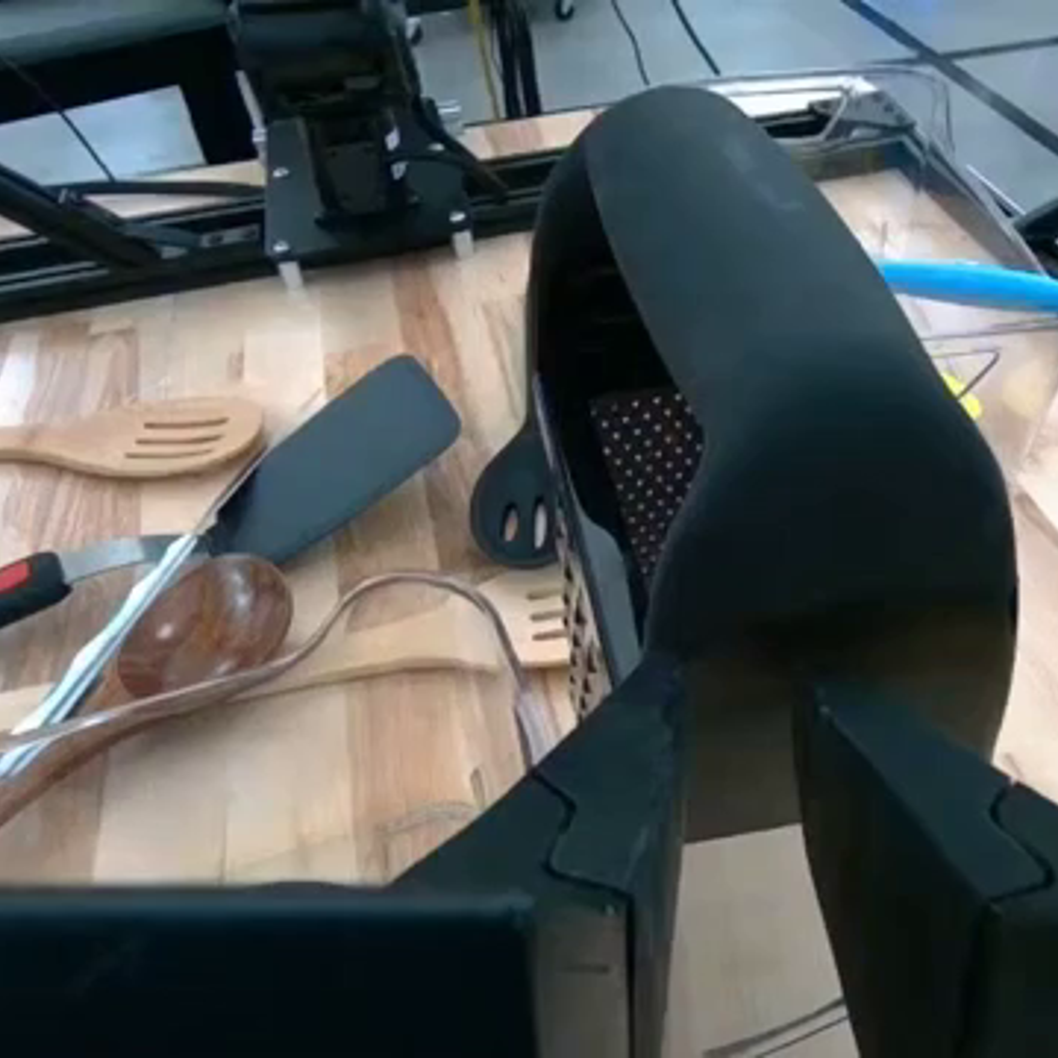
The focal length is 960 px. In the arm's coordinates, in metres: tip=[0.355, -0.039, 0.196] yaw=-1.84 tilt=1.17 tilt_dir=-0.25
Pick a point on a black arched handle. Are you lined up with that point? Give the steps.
Black arched handle: at (768, 383)
Going straight down, the gripper lands at: (738, 813)
Gap right in the picture ≈ 0.004 m
Gap up in the picture ≈ 0.021 m
Picture right, in the arm's axes = (cos(yaw), sin(yaw)) = (cos(-1.84), sin(-1.84)) = (-0.266, -0.964)
Picture up, in the arm's axes = (-sin(yaw), cos(yaw)) = (0.964, -0.266)
Move = gap right × picture right + gap up × picture up = 0.004 × (-0.266, -0.964) + 0.021 × (0.964, -0.266) = (0.019, -0.009) m
Target = tip + move = (0.355, -0.039) + (0.019, -0.009) = (0.374, -0.048) m
Distance to move = √(0.019² + (-0.009)²) = 0.021 m
Lined up (within 0.02 m)? 0.021 ≥ 0.02, so no
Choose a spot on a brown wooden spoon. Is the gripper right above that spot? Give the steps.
Brown wooden spoon: at (210, 624)
Going straight down, the gripper lands at: (738, 813)
Gap right in the picture ≈ -0.186 m
Gap up in the picture ≈ 0.171 m
Picture right, in the arm's axes = (cos(yaw), sin(yaw)) = (cos(-1.84), sin(-1.84)) = (-0.266, -0.964)
Picture up, in the arm's axes = (-sin(yaw), cos(yaw)) = (0.964, -0.266)
Move = gap right × picture right + gap up × picture up = -0.186 × (-0.266, -0.964) + 0.171 × (0.964, -0.266) = (0.214, 0.134) m
Target = tip + move = (0.355, -0.039) + (0.214, 0.134) = (0.569, 0.095) m
Distance to move = √(0.214² + 0.134²) = 0.252 m
Lined up (within 0.02 m)? 0.252 ≥ 0.02, so no
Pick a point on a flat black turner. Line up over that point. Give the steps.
Flat black turner: at (342, 456)
Going straight down, the gripper lands at: (738, 813)
Gap right in the picture ≈ -0.156 m
Gap up in the picture ≈ 0.263 m
Picture right, in the arm's axes = (cos(yaw), sin(yaw)) = (cos(-1.84), sin(-1.84)) = (-0.266, -0.964)
Picture up, in the arm's axes = (-sin(yaw), cos(yaw)) = (0.964, -0.266)
Move = gap right × picture right + gap up × picture up = -0.156 × (-0.266, -0.964) + 0.263 × (0.964, -0.266) = (0.295, 0.080) m
Target = tip + move = (0.355, -0.039) + (0.295, 0.080) = (0.650, 0.041) m
Distance to move = √(0.295² + 0.080²) = 0.306 m
Lined up to begin with (within 0.02 m)? 0.306 ≥ 0.02, so no
